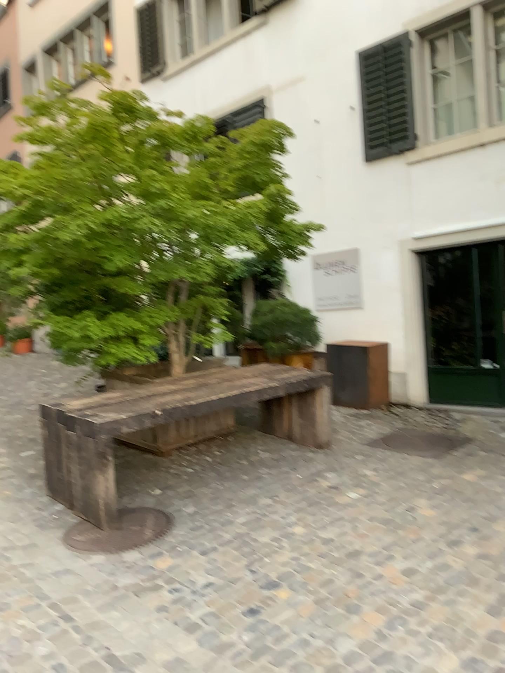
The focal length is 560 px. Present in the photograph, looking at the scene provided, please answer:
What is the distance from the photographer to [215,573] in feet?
10.2

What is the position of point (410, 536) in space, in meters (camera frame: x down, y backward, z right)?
(1.24, -3.46, 0.97)

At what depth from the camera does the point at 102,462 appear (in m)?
3.81

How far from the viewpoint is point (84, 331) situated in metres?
4.52

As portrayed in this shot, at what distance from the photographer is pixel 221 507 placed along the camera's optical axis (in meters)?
4.02

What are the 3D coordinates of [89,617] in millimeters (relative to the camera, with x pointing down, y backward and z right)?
(1375, -2725, -796)

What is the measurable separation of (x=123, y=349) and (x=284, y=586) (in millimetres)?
2530

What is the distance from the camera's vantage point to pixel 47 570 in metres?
3.22

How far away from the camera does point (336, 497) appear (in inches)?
163

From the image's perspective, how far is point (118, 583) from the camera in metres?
3.05

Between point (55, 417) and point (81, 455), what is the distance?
439 millimetres

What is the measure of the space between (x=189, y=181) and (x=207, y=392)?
5.66ft

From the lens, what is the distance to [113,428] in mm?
3871

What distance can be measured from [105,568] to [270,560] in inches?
37.6

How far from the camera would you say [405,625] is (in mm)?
2559

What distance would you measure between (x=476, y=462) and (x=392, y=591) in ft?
7.50

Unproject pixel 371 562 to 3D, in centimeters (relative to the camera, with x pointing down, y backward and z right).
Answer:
(128, -315, 66)
